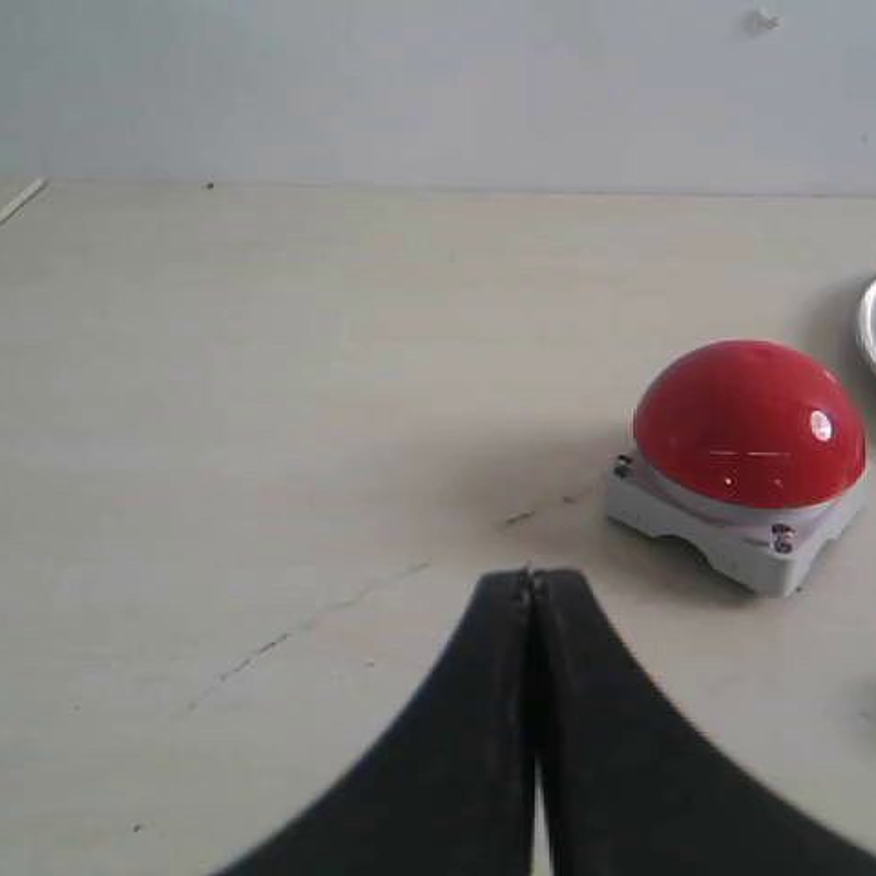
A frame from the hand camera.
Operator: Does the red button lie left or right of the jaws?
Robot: Right
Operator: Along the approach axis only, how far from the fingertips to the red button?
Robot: 19.3 cm
